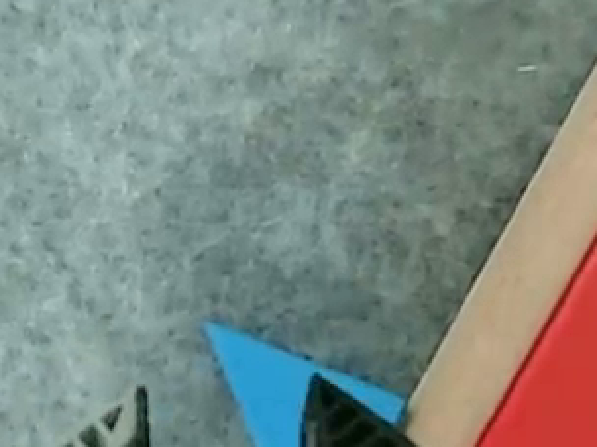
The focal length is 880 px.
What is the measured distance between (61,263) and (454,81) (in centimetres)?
6.8

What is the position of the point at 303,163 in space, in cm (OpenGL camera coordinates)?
(0.1, 0.9, -14.1)

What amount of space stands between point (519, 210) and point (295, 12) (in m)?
0.047

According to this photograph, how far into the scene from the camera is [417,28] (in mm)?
142

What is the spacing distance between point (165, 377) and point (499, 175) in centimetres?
6.2

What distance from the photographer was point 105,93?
0.135m

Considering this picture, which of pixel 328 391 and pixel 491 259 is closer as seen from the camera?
pixel 328 391

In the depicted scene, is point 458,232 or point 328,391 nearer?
point 328,391

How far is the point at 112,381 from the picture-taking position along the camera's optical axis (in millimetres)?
138

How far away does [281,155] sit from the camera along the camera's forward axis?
0.140m

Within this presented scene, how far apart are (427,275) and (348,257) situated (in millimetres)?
13

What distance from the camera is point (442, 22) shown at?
14.3cm

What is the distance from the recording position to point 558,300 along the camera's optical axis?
0.138 meters

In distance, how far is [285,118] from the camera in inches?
5.50

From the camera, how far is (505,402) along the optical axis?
0.453 ft

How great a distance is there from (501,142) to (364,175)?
2.3cm

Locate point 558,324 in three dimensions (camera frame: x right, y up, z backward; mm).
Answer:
(40, -16, -138)

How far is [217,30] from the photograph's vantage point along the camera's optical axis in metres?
0.137

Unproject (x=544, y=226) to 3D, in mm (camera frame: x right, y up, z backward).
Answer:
(37, -1, -137)

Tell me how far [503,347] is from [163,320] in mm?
53
